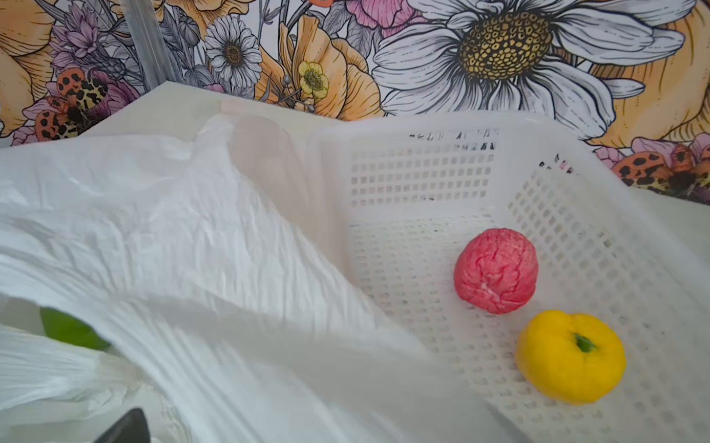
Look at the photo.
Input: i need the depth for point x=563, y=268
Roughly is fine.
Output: Around 0.35 metres.
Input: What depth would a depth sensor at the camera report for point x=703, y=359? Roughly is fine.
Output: Around 0.25 metres.
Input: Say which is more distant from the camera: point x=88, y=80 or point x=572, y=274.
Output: Point x=88, y=80.
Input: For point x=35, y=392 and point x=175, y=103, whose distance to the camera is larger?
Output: Point x=175, y=103.
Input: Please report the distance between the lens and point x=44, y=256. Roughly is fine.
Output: Around 0.12 metres.
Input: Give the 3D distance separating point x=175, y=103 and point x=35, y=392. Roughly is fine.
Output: Around 0.56 metres.
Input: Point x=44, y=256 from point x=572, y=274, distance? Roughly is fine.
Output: Around 0.39 metres.
